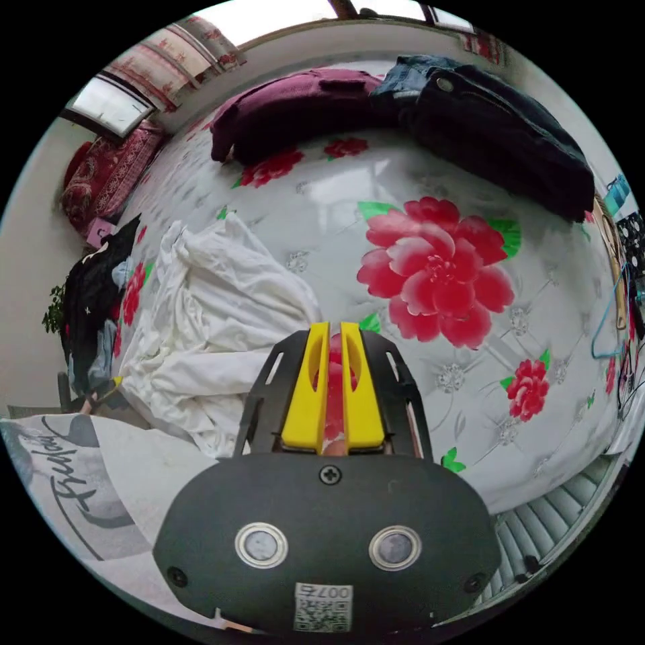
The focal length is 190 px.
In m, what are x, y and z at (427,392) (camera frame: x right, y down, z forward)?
(0.136, 0.082, 0.217)

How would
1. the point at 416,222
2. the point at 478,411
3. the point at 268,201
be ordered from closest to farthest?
the point at 478,411, the point at 416,222, the point at 268,201

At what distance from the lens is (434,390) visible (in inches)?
8.46

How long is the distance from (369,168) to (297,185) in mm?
147

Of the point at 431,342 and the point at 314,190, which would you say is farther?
the point at 314,190

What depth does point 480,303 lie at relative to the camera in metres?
0.209

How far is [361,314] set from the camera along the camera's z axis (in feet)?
0.819

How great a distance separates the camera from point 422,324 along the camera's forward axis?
230 mm

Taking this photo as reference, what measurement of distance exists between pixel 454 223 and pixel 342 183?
0.208 meters

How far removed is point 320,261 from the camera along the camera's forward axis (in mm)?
277

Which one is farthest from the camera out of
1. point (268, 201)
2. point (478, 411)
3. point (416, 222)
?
point (268, 201)

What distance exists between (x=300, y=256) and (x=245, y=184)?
0.963ft

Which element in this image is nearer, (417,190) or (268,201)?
(417,190)

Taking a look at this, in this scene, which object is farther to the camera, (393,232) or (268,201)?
(268,201)

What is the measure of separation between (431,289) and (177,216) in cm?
73.3

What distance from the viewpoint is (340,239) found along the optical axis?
0.898 ft

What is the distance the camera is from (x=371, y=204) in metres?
0.269

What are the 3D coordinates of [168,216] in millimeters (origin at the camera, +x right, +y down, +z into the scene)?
(-553, -403, 469)

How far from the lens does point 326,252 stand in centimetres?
27.6

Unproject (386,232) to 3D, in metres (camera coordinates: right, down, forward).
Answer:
(0.097, -0.148, 0.257)

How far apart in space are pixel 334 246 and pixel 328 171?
0.620 ft

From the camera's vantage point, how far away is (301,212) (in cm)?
29.9

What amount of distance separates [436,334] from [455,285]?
76 mm
